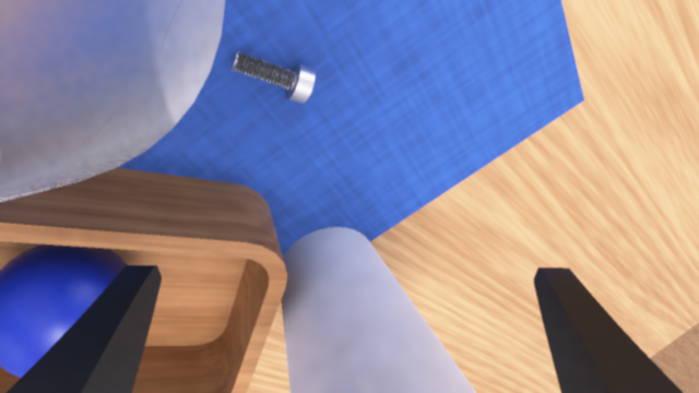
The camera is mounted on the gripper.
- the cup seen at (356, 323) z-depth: 0.191 m
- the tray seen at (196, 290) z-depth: 0.245 m
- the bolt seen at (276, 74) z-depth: 0.184 m
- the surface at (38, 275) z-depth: 0.170 m
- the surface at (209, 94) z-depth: 0.191 m
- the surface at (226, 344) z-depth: 0.260 m
